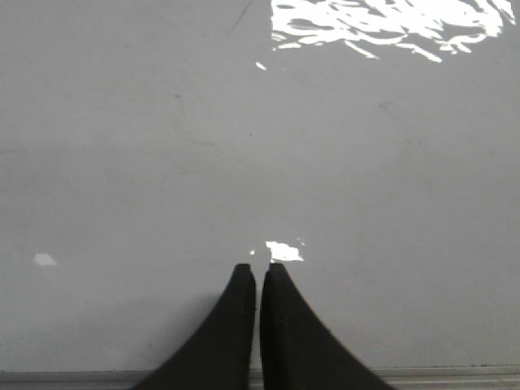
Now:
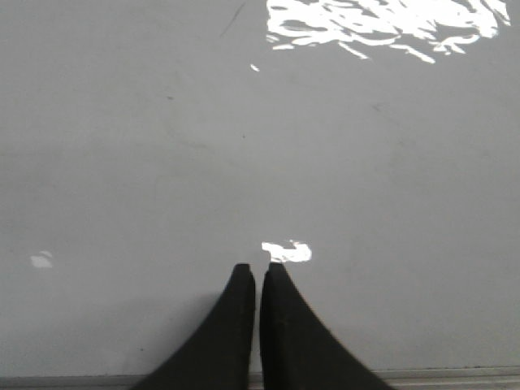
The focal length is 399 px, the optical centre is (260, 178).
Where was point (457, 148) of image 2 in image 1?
[464, 147]
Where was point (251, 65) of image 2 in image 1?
[257, 63]
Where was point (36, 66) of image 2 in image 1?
[45, 64]
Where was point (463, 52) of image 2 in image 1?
[469, 51]
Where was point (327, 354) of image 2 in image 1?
on the gripper
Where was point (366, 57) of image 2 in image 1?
[372, 56]
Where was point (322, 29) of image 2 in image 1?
[328, 28]
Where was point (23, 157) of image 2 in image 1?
[31, 154]
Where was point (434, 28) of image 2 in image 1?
[440, 28]
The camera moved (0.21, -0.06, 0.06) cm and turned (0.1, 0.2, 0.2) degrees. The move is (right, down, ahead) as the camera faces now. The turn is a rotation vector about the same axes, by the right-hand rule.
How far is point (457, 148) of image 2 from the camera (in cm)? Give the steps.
Match in image 1: (464, 147)
Lens distortion: small
With the camera's turn undone = (464, 147) rotated by (-0.1, -0.2, -0.2) degrees = (462, 147)
Parallax in x = 462 - 457 = 5 px, too small to triangulate
Estimated depth ≈ 15.5 cm
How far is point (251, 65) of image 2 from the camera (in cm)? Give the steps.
Match in image 1: (257, 63)
Lens distortion: small
With the camera's turn undone = (257, 63) rotated by (-0.1, -0.2, -0.2) degrees = (255, 64)
Parallax in x = 255 - 251 = 4 px, too small to triangulate
Estimated depth ≈ 15.5 cm
